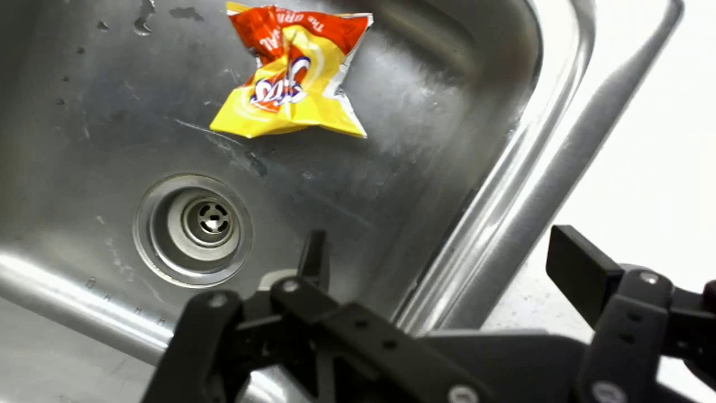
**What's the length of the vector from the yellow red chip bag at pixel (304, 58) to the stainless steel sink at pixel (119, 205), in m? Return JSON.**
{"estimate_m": 0.240}

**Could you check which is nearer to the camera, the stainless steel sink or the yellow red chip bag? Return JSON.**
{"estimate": "yellow red chip bag"}

